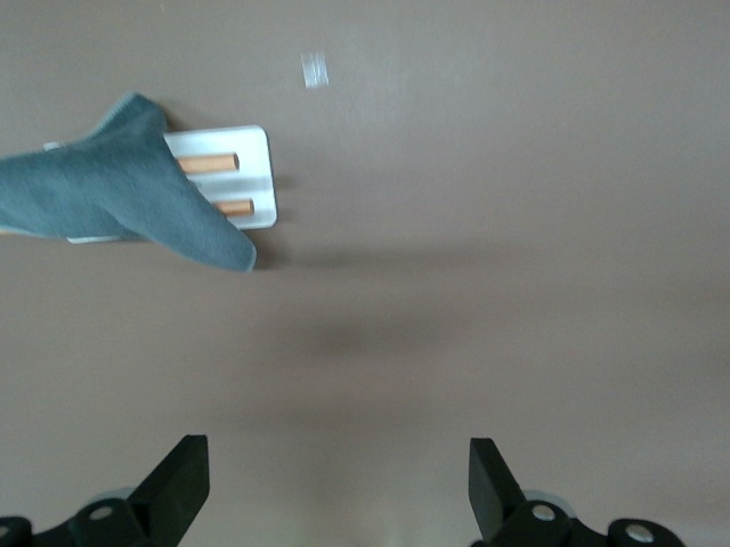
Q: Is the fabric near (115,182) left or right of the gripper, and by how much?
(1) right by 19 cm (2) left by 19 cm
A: (2) left by 19 cm
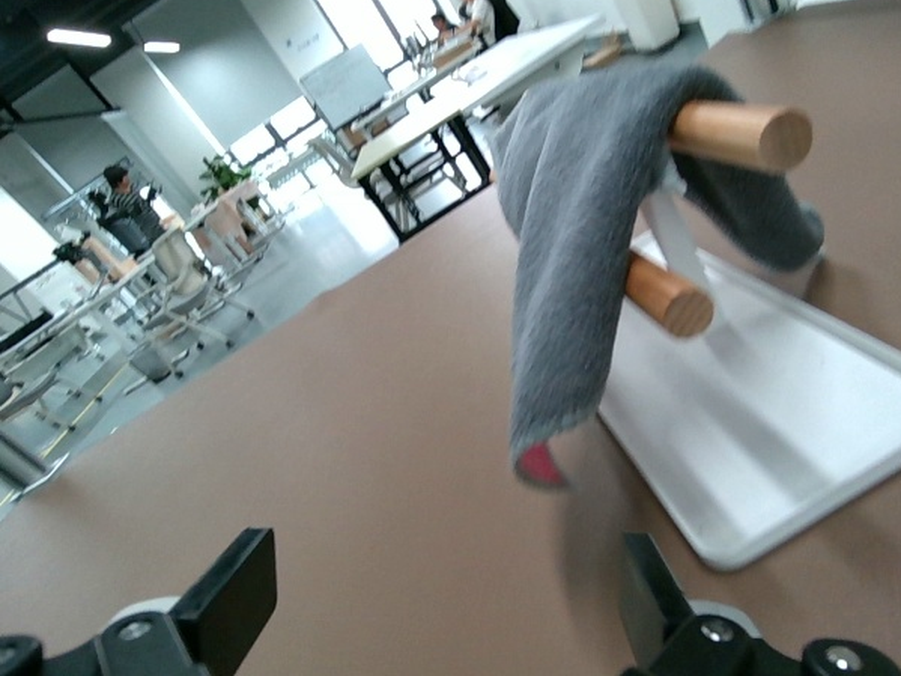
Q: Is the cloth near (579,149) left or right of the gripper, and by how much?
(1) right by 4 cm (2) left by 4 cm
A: (1) right by 4 cm
